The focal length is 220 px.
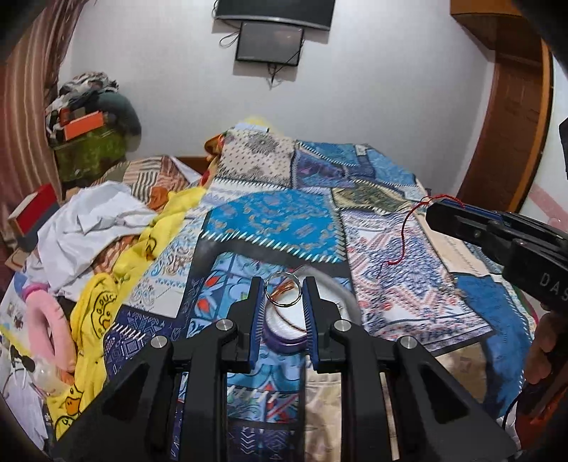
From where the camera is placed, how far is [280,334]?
0.600ft

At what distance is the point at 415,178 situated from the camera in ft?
2.534

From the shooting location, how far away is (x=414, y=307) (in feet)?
0.670

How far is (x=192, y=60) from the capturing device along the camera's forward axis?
100.5 centimetres

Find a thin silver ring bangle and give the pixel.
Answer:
(283, 304)

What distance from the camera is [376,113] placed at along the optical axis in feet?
4.413

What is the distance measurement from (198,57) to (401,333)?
63.35 inches

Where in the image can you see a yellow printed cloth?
(103, 305)

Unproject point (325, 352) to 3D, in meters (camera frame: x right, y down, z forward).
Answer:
(0.015, 0.044, 0.068)

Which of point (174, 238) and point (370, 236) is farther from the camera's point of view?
point (370, 236)

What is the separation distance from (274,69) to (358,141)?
31.83 inches

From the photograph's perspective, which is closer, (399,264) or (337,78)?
(399,264)

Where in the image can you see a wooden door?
(511, 124)

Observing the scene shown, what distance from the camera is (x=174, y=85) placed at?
109.0cm

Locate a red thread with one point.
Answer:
(403, 245)

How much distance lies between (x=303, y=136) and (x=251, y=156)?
0.977 meters

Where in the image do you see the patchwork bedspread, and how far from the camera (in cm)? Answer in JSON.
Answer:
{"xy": [284, 223], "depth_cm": 35.4}

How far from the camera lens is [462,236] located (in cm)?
9.8

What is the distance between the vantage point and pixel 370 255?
329mm

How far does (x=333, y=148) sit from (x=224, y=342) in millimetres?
904

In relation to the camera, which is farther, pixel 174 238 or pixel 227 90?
pixel 227 90

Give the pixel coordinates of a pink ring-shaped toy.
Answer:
(46, 320)

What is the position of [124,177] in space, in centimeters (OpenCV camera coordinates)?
(-71.2, -22.8, 76.3)
